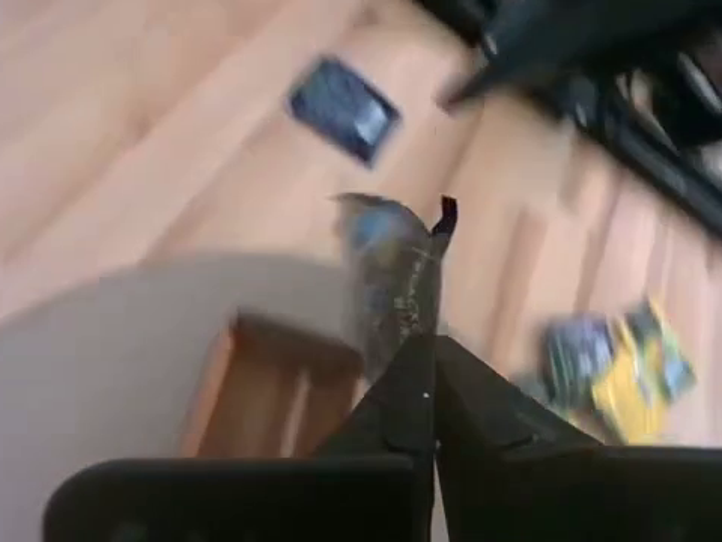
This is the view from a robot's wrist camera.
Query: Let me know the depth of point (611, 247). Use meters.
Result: 0.43
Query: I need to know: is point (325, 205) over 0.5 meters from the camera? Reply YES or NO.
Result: NO.
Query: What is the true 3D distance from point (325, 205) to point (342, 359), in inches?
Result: 5
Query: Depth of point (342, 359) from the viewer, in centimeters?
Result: 23
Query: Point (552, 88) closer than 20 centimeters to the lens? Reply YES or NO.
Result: NO.
